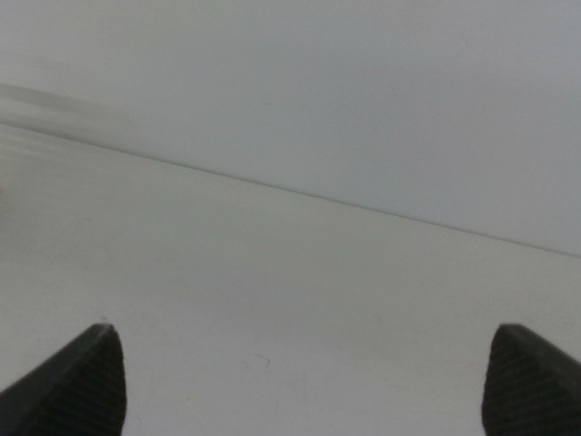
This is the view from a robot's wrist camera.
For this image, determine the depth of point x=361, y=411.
0.491 m
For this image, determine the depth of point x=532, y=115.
0.518 m
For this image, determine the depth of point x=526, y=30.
0.470 m
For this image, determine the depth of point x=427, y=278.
0.592 m
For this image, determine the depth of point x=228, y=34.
0.574 m
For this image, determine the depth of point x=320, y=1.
0.514 m
